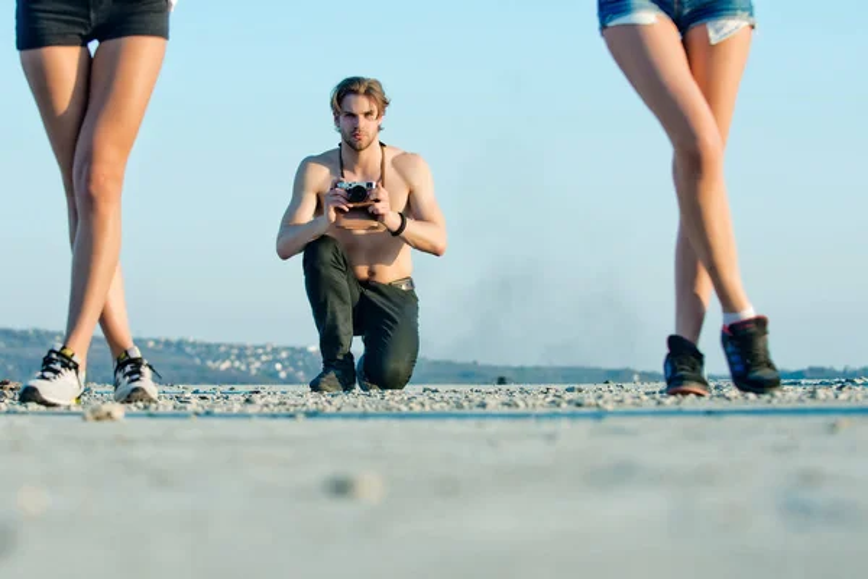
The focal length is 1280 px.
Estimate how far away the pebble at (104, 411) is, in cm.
403.1
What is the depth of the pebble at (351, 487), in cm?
219.1
